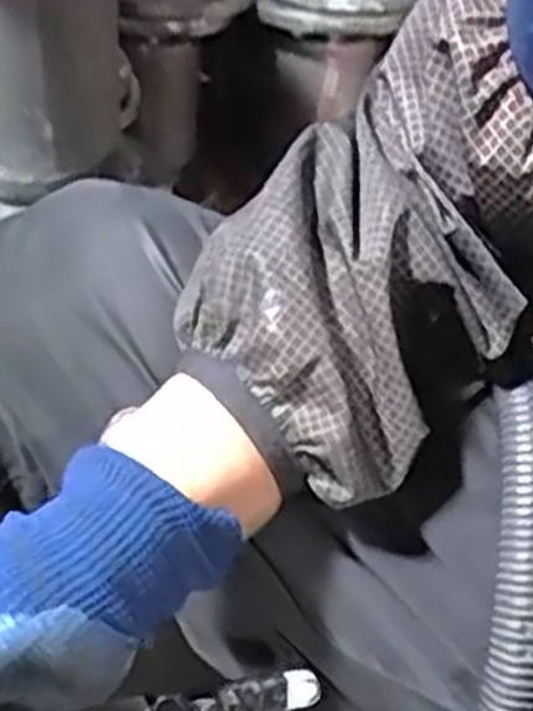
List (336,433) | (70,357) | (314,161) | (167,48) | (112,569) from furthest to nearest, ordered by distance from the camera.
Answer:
(167,48) > (70,357) > (314,161) > (336,433) > (112,569)

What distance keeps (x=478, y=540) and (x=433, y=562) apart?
0.062ft

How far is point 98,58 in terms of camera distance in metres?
0.564

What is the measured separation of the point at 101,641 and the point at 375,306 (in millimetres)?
138

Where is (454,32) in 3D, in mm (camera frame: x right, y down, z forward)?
(58, -97, 312)

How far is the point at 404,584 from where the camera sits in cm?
35.8

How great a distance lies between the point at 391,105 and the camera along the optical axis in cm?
34.2

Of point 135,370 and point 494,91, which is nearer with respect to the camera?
point 494,91

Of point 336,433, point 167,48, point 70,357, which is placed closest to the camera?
point 336,433

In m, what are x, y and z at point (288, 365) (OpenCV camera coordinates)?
(0.007, 0.004, 0.311)

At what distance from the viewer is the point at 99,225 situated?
15.77 inches

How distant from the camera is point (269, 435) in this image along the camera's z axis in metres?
0.318

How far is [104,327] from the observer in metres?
0.402

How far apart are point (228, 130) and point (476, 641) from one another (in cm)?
80.7

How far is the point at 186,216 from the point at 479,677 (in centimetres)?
21.7

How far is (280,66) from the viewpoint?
1.054 metres

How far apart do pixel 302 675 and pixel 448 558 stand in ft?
0.230

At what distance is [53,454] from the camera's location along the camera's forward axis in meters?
0.408

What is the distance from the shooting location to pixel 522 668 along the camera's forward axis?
12.95 inches

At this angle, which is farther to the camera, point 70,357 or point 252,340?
point 70,357

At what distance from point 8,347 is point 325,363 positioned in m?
0.152

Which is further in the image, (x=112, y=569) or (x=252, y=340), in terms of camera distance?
(x=252, y=340)

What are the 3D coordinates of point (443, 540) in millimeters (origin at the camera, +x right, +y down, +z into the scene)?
(67, 69, 354)
